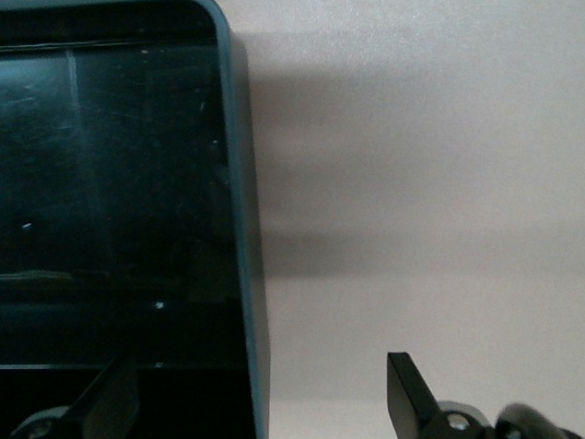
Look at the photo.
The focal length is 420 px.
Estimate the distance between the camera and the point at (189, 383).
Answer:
28.8cm.
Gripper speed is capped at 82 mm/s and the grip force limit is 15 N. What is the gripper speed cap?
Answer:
82 mm/s
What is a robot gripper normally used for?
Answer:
Grasping and holding objects
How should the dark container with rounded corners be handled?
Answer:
Grip its rim gently and keep it level
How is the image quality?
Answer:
The image is dim and slightly grainy, with soft shadows on the pale surface.
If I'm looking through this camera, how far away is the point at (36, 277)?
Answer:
28.6cm.
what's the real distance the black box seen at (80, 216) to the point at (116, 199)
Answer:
2.8cm.
